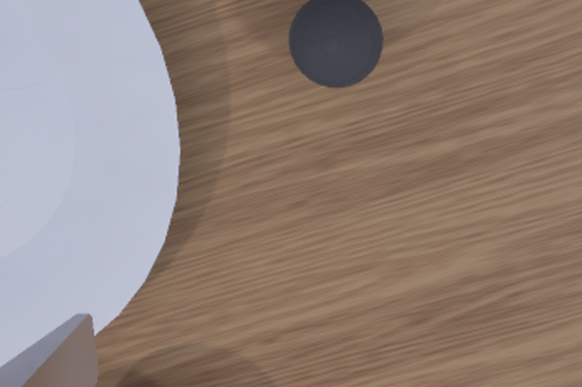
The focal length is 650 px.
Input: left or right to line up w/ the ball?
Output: Confirmed: left.
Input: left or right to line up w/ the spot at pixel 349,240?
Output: Confirmed: left.
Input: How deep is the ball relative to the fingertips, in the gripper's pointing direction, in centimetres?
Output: The ball: 14.6 cm.
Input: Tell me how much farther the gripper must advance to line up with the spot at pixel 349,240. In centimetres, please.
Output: 18.4 cm or so.
